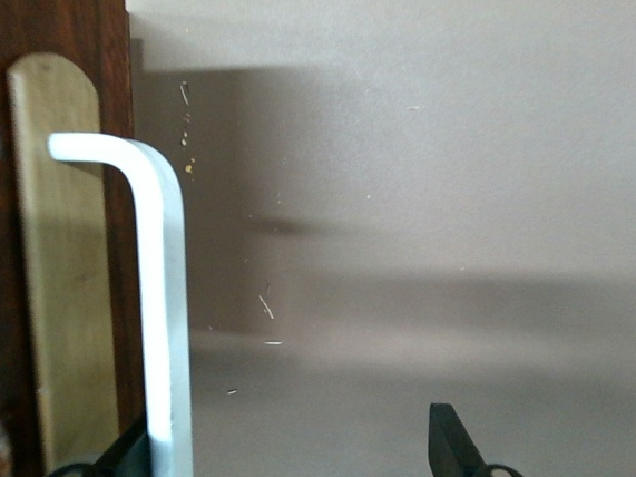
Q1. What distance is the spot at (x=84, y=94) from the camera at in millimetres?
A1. The distance from the camera to the spot at (x=84, y=94) is 141 mm.

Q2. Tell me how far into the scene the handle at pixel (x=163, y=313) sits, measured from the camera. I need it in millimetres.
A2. From the viewpoint of this photo, the handle at pixel (x=163, y=313) is 118 mm away.

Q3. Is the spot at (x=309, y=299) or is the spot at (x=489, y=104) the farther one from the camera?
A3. Of the spot at (x=309, y=299) and the spot at (x=489, y=104), the more distant from the viewpoint is the spot at (x=309, y=299).

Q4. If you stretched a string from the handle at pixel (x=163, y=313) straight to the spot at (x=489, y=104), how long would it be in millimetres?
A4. The distance separating the handle at pixel (x=163, y=313) and the spot at (x=489, y=104) is roughly 202 mm.

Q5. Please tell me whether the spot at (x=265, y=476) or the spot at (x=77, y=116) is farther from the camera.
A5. Of the spot at (x=265, y=476) and the spot at (x=77, y=116), the camera is farther from the spot at (x=265, y=476).

